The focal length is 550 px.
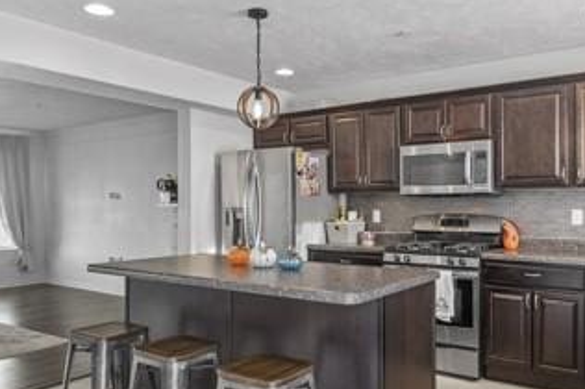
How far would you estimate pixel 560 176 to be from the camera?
13.1 ft

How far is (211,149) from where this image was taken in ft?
18.4

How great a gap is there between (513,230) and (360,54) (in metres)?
1.89

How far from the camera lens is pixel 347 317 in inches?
98.0

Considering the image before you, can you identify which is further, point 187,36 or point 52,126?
point 52,126

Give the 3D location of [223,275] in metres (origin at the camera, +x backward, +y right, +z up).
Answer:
(-2.73, -0.34, -0.41)

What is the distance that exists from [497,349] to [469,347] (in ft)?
0.64

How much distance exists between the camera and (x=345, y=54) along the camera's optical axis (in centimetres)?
451

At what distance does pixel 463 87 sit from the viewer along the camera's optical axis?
15.8 feet

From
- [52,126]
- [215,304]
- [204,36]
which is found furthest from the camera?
[52,126]

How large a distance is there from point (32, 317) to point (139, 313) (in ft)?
11.9

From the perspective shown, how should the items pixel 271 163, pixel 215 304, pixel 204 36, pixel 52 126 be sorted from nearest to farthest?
1. pixel 215 304
2. pixel 204 36
3. pixel 271 163
4. pixel 52 126

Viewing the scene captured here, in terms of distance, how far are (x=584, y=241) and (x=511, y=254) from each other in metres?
0.79

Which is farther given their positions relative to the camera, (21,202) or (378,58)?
(21,202)

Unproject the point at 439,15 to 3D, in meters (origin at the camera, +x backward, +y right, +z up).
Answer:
(-3.59, 0.97, 1.17)

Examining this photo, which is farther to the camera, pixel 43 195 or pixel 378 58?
pixel 43 195

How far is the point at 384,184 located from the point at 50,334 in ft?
11.8

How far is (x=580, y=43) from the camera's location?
414 centimetres

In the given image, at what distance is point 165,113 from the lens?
717cm

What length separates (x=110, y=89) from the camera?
4503 millimetres

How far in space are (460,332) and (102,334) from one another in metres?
2.50

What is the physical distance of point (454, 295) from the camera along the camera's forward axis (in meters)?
3.95

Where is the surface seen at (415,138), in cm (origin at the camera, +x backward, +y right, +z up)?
(-470, 107, 48)
